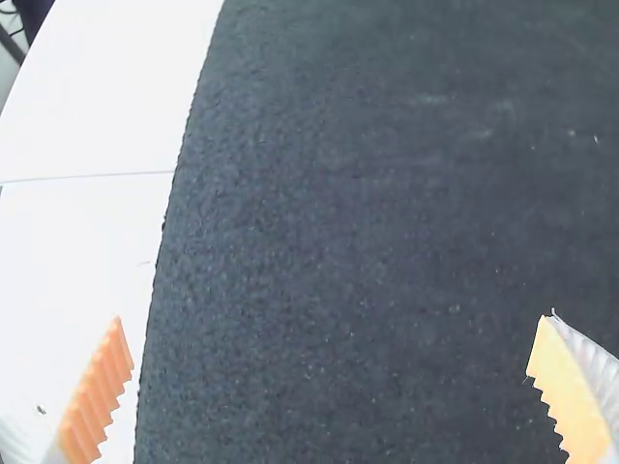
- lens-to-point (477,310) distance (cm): 31
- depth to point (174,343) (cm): 33
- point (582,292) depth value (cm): 31
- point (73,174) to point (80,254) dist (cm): 8
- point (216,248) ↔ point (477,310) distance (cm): 17
